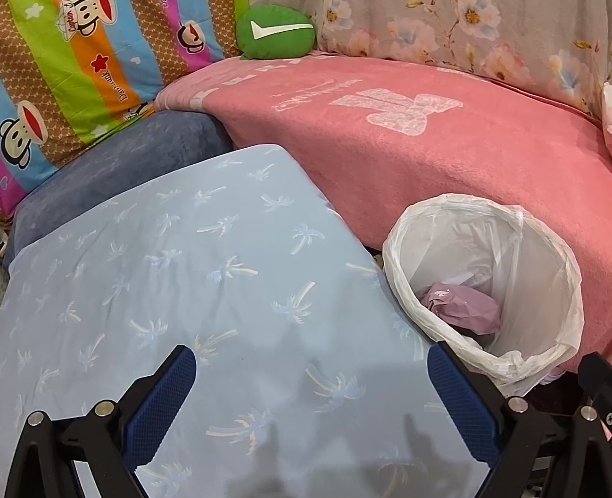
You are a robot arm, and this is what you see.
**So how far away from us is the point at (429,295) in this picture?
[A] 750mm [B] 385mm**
[B]

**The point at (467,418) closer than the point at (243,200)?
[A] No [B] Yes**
[B]

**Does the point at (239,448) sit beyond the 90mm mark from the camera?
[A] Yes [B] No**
[A]

